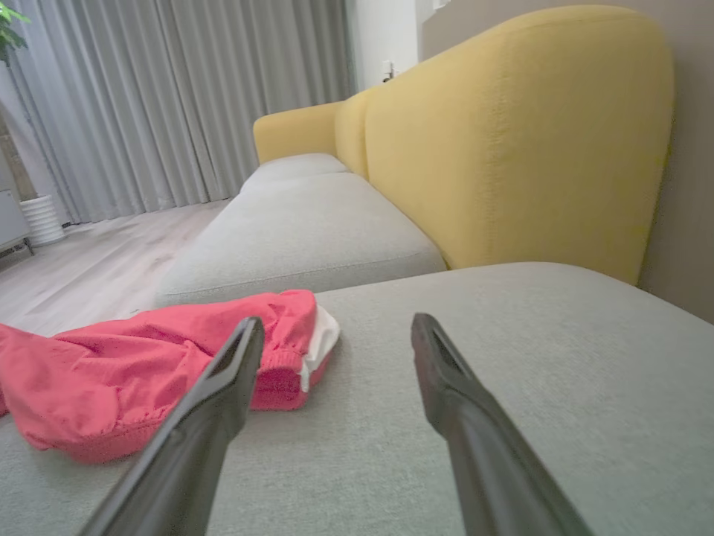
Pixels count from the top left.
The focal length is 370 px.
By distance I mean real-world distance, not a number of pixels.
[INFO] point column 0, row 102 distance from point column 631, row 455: 4.13 m.
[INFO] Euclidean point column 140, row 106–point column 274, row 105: 1.18 m.
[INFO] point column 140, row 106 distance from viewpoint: 3.20 m.
